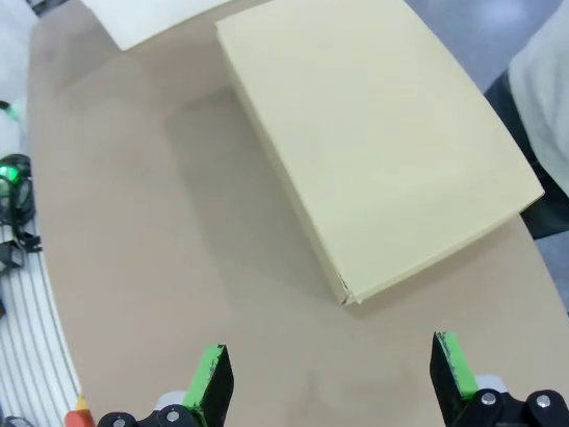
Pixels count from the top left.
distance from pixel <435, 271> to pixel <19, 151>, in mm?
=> 807mm
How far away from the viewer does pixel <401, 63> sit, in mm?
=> 354mm
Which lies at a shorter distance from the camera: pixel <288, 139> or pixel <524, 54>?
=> pixel <288, 139>
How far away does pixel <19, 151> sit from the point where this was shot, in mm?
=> 657mm
